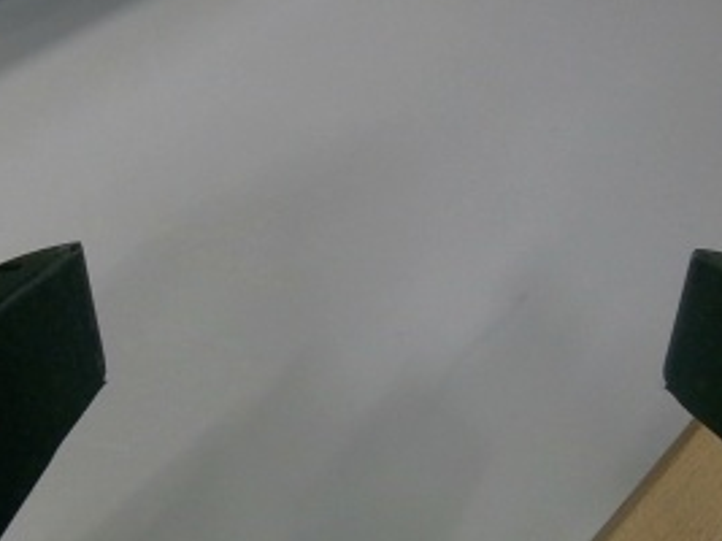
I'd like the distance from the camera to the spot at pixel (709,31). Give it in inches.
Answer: 7.7 inches, roughly.
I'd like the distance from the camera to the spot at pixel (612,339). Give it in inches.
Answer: 5.6 inches, roughly.
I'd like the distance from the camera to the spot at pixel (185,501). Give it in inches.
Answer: 4.8 inches, roughly.
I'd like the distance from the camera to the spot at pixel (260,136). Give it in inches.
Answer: 6.8 inches, roughly.
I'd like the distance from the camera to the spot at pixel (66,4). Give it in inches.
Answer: 8.0 inches, roughly.
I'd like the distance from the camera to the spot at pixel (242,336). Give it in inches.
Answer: 5.5 inches, roughly.
